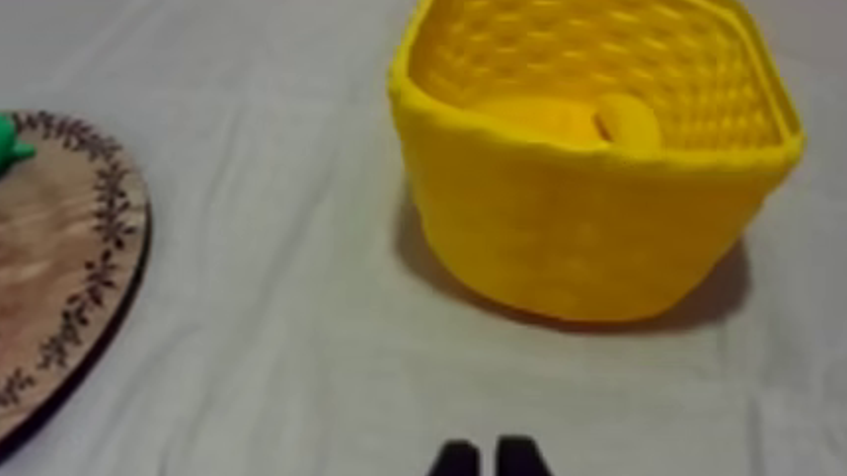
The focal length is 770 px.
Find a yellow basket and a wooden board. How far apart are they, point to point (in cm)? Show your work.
Yellow basket: pixel (599, 111), depth ≈ 48.1 cm
Wooden board: pixel (18, 261), depth ≈ 33.9 cm
Gap across the image ≈ 33.0 cm
Depth gap = 48.1 - 33.9 = 14.2 cm
Total distance = sqrt(gap across the image^2 + depth gap^2) = sqrt(33.0^2 + 14.2^2) = 35.9 cm
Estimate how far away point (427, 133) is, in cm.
29.1
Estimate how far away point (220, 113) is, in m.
0.448
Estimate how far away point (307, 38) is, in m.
0.522
